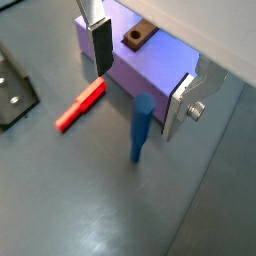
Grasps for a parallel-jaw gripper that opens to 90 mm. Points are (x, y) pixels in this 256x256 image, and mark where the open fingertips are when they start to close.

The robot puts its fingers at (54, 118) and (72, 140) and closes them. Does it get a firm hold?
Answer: No

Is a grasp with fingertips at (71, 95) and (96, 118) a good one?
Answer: Yes

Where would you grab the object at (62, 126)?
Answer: [[72, 96], [96, 117]]

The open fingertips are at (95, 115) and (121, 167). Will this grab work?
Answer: No

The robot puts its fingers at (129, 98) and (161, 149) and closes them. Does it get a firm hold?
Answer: Yes

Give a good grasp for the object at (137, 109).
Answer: [[122, 120], [159, 130]]

